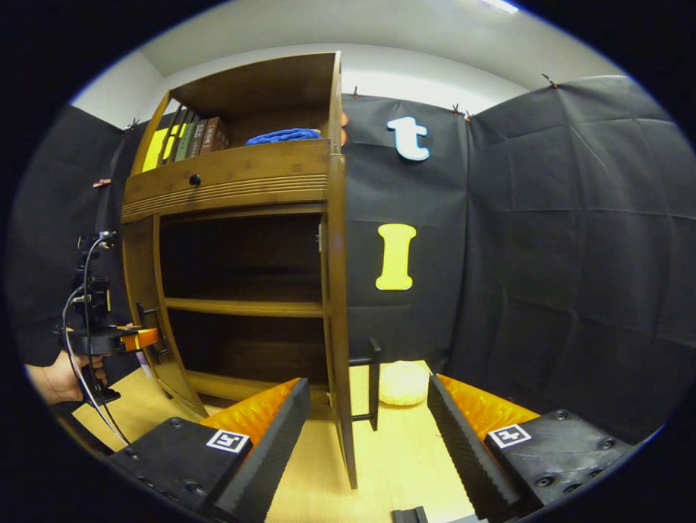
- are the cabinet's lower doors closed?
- no, they're open
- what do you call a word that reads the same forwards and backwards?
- it's called a palindrome, like "level".
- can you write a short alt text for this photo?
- a fisheye view from a gripper facing an open wooden cabinet in a space lined with black cloth.
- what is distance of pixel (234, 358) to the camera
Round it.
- 28 inches
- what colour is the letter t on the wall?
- light blue and white
